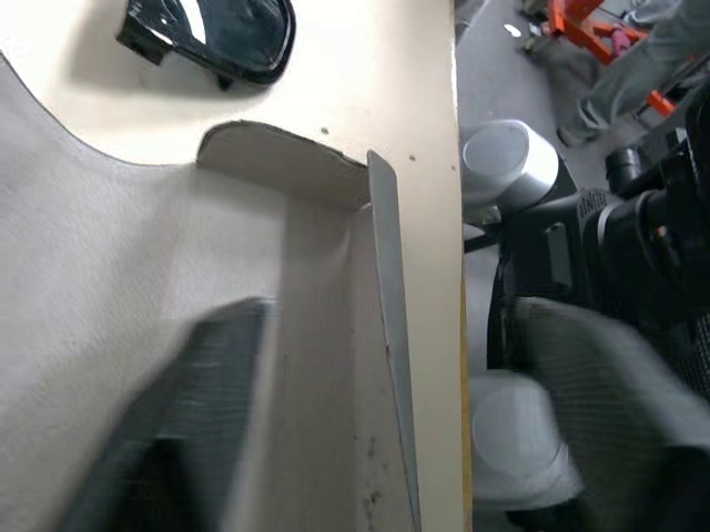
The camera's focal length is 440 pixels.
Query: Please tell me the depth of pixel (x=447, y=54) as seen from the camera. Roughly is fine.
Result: approx. 215 mm
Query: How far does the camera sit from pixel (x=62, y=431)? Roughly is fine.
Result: approx. 95 mm
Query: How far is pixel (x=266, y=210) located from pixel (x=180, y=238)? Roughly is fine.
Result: approx. 28 mm
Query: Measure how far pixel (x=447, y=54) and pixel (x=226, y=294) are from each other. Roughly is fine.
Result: approx. 169 mm
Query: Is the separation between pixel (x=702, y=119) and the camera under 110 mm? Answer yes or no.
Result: no
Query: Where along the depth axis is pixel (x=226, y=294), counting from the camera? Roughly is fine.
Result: approx. 121 mm
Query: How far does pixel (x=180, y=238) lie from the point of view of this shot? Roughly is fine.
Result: approx. 123 mm
